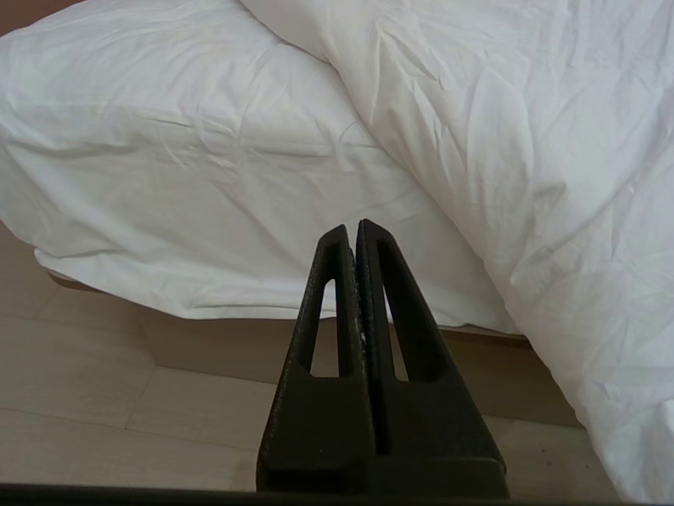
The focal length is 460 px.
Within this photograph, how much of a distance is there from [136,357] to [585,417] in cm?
77.4

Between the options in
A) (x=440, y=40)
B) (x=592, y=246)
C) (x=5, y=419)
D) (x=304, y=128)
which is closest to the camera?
(x=592, y=246)

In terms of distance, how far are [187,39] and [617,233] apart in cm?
50.1

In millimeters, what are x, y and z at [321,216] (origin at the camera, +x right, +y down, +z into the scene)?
(-18, -40, 513)

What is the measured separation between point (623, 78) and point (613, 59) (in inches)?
0.81

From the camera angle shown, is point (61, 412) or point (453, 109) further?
point (61, 412)

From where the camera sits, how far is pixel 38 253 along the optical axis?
2.001 ft

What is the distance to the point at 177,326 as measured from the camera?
0.76 meters

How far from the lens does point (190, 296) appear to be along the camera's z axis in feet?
1.88

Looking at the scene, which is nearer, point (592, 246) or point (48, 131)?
point (592, 246)

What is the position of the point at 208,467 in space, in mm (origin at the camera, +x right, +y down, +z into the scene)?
(-208, 345, 720)

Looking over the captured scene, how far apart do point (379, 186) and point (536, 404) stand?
1.723 feet

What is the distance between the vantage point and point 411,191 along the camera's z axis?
47.4 centimetres

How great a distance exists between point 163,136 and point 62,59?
0.18 metres

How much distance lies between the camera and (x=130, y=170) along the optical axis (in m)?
0.52

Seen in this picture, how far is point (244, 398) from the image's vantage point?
2.659 feet

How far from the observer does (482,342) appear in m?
0.57

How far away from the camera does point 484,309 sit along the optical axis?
0.54 metres

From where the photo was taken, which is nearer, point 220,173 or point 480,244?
point 480,244

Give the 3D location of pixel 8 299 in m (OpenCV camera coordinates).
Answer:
(-0.718, 0.100, 0.955)

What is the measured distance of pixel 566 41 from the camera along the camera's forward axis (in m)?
0.40

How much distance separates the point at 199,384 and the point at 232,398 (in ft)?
0.23

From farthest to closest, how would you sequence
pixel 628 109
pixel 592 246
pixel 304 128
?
pixel 304 128, pixel 628 109, pixel 592 246
